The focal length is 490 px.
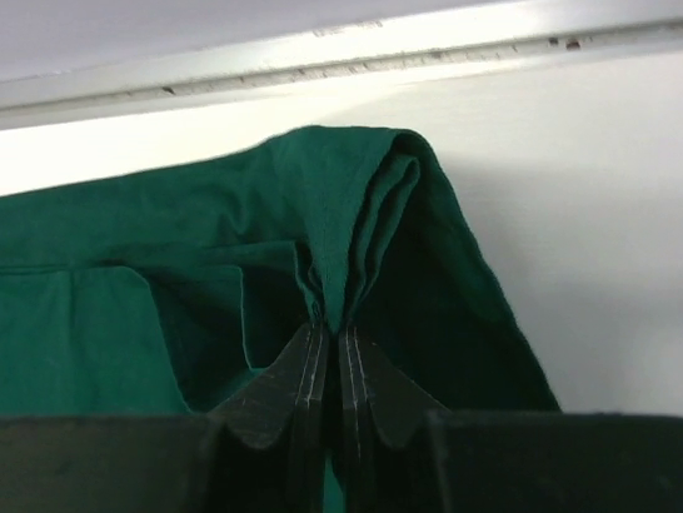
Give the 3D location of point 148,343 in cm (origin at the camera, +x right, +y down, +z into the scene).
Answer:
(-11.4, 5.1, 28.6)

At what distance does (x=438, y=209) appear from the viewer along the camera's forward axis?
0.183 metres

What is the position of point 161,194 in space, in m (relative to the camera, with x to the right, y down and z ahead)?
(-0.112, -0.038, 0.305)

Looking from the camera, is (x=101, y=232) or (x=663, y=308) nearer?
(x=663, y=308)

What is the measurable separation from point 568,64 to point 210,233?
0.205 metres

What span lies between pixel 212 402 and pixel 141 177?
0.149 metres

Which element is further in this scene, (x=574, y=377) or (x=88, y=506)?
(x=574, y=377)

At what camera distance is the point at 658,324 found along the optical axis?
208mm

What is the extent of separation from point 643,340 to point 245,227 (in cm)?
20.3

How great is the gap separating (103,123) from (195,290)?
0.144 m

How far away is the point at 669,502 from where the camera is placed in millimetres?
29

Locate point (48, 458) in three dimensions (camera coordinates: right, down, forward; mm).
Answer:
(-19, 13, 30)

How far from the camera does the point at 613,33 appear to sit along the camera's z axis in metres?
0.240

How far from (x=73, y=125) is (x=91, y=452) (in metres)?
0.375

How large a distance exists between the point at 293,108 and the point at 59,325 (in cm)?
21.0

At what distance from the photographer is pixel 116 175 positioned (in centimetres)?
32.3

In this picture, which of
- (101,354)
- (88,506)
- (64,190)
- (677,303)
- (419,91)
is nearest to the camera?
(88,506)

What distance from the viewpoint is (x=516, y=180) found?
232 millimetres

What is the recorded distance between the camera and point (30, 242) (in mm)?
346

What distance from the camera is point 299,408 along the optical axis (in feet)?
0.268

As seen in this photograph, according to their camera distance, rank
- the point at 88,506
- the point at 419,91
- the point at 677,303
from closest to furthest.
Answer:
1. the point at 88,506
2. the point at 677,303
3. the point at 419,91

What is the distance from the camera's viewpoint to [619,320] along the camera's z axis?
0.700ft

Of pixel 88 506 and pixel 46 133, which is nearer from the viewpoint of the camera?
pixel 88 506
